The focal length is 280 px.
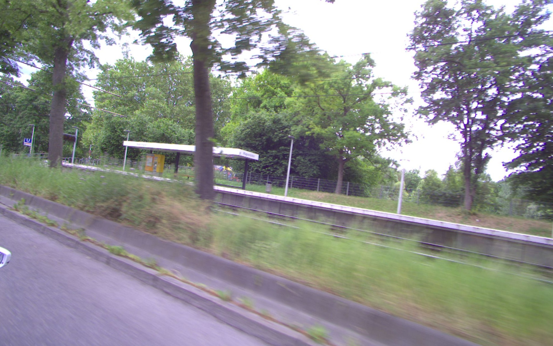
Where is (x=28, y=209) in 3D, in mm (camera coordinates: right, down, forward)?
(-5275, 581, 6021)

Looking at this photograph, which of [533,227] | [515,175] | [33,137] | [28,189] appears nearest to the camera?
[28,189]

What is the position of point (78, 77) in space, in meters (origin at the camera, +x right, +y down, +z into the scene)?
(-8.61, -4.30, 12.27)

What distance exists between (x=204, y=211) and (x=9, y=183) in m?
5.92

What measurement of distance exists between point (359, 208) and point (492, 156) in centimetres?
823

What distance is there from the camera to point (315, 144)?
28710 millimetres

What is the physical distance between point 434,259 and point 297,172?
21.2m

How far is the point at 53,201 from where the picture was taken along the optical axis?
6.53 metres

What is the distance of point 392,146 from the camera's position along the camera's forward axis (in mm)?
25452

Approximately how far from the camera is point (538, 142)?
63.2ft

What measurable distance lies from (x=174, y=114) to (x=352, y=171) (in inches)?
1056

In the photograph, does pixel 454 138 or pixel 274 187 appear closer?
pixel 454 138

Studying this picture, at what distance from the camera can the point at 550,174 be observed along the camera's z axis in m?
16.9

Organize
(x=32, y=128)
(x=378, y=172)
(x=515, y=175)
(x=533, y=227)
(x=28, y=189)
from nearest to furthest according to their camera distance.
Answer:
1. (x=28, y=189)
2. (x=533, y=227)
3. (x=515, y=175)
4. (x=378, y=172)
5. (x=32, y=128)

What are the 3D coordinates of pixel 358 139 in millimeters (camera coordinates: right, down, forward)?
(5900, -2918, 20884)

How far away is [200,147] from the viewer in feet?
21.3

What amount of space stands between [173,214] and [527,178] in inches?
885

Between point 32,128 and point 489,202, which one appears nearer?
point 489,202

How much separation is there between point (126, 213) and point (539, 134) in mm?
23043

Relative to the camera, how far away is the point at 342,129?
23.6 metres

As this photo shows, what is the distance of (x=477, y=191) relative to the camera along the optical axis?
762 inches

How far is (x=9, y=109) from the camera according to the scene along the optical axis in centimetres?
5251

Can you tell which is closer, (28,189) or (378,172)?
(28,189)
